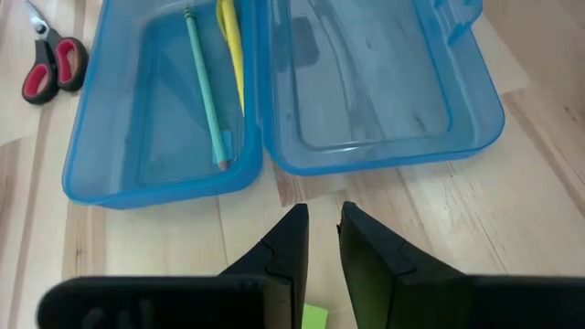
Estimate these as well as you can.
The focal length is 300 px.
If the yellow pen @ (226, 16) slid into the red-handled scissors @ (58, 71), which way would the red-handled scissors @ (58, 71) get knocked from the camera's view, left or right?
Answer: Left.
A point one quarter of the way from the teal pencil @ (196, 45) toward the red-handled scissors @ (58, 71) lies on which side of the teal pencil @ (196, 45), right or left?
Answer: Left.
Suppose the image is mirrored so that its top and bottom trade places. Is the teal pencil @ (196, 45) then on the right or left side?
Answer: Left.
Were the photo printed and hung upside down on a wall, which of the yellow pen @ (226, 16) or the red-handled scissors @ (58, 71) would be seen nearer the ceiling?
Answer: The red-handled scissors.
